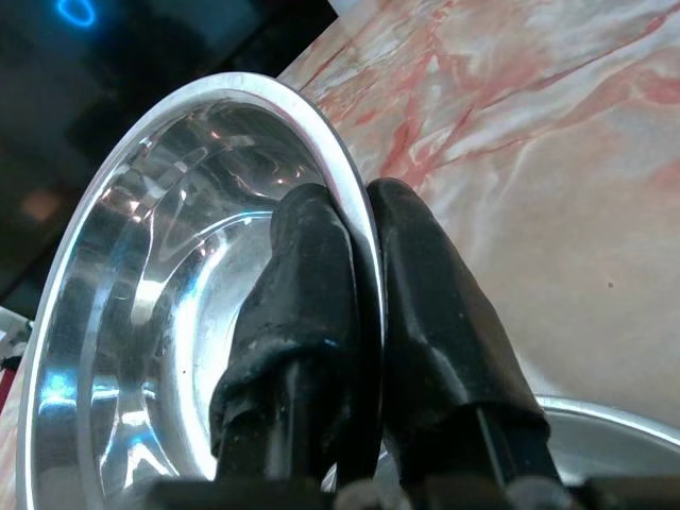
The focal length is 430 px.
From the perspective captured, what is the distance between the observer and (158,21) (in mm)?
880

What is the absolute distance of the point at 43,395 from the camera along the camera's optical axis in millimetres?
152

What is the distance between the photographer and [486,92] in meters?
0.314

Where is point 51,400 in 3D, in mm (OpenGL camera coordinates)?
(-101, -55, -153)

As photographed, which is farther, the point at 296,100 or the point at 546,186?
the point at 546,186

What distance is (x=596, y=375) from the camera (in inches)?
6.18

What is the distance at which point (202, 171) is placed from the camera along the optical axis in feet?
0.503

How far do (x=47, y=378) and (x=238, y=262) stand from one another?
0.266 ft

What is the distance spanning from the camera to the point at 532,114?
0.268m

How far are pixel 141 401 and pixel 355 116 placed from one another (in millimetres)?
345

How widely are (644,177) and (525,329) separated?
9.2 centimetres

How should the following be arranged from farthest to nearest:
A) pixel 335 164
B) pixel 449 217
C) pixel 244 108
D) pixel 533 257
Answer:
pixel 449 217
pixel 533 257
pixel 244 108
pixel 335 164

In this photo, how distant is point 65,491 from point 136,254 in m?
0.083

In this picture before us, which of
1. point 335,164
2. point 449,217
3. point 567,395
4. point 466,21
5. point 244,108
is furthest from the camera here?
point 466,21

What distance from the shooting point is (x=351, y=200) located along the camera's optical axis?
0.075 m

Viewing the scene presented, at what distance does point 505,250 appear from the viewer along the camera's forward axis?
21.9 cm

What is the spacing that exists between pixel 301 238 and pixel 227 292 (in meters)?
0.101

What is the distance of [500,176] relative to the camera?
25.2 cm

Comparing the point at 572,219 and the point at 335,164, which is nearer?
the point at 335,164

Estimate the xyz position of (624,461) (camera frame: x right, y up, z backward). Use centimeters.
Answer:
(8.4, -6.2, -12.1)

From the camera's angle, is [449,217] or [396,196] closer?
[396,196]

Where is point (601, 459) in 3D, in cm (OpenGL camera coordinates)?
(8.0, -6.4, -12.5)

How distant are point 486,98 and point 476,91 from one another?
1.6cm
